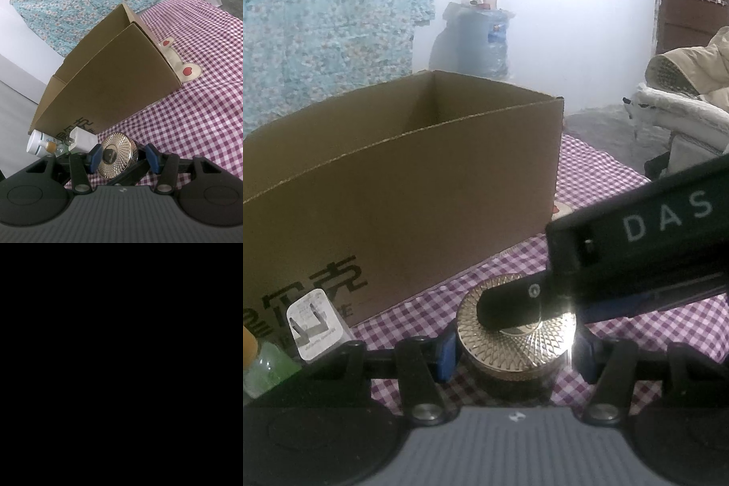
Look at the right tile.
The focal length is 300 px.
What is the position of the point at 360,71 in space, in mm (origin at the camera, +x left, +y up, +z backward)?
(611, 805, -1132)

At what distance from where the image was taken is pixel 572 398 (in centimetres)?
13.1

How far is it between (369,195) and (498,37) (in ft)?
4.707

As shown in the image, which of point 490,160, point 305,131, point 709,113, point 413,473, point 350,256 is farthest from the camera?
point 709,113

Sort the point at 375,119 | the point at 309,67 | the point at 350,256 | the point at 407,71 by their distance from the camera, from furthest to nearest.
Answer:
1. the point at 407,71
2. the point at 309,67
3. the point at 375,119
4. the point at 350,256

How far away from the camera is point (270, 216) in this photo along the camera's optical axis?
11.1cm

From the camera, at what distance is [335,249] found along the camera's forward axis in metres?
0.142

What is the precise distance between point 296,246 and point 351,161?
5.0 centimetres

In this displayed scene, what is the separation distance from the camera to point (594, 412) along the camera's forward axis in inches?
2.21

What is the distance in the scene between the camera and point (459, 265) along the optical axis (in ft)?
0.676

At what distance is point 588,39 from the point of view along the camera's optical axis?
5.629ft

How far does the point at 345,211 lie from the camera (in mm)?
135

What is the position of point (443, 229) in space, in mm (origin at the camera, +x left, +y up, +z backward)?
(26, 8, -179)

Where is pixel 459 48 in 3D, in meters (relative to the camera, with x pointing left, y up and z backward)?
(0.158, 0.989, -1.277)

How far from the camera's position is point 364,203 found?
0.139m

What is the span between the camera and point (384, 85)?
29.5 centimetres

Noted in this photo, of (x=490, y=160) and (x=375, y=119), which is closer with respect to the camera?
(x=490, y=160)

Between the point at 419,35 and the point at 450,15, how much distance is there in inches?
7.83

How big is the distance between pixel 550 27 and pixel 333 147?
186.1cm

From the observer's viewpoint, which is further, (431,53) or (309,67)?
(431,53)

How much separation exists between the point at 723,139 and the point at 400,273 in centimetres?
61.3

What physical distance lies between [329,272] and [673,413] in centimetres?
16.3
